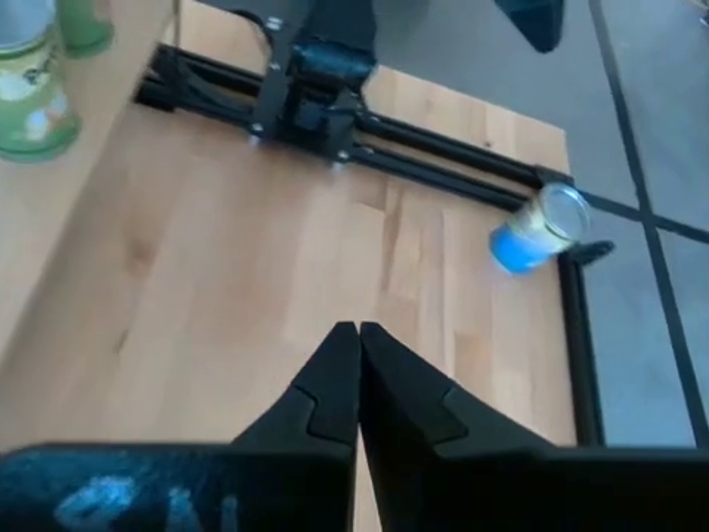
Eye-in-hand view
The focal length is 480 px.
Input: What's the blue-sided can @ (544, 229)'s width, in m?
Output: Roughly 0.063m.
